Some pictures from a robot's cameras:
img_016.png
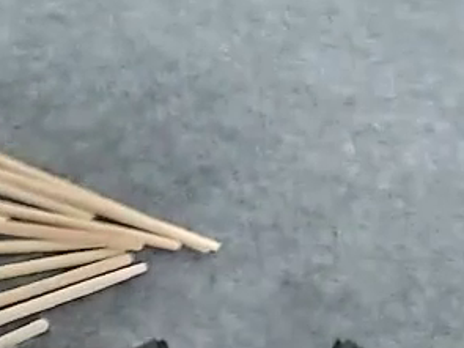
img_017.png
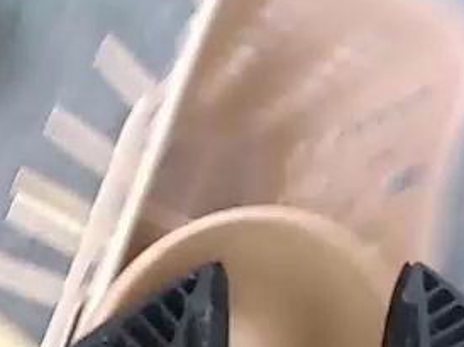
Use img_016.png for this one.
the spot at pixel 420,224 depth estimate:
356 millimeters.
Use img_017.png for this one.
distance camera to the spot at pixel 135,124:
350 millimeters.
